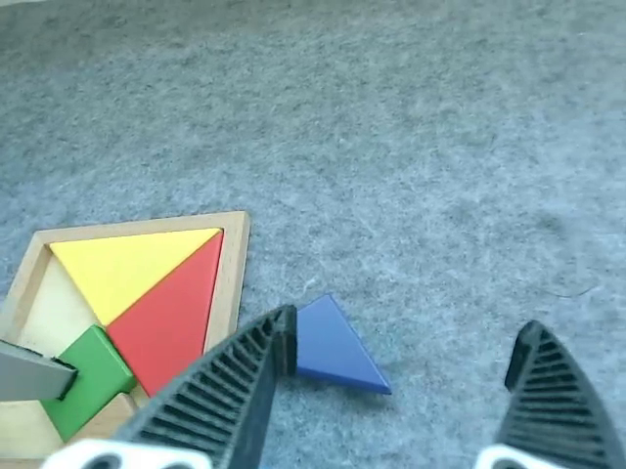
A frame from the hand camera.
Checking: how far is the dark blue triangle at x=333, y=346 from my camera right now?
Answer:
Around 17.2 cm.
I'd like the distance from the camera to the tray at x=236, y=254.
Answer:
Around 20.6 cm.
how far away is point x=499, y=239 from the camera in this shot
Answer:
Around 19.4 cm.
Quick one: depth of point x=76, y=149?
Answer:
Around 28.6 cm.
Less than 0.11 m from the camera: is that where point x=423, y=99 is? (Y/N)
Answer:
N.
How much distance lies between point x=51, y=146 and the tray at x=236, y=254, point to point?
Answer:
Around 17.7 cm.
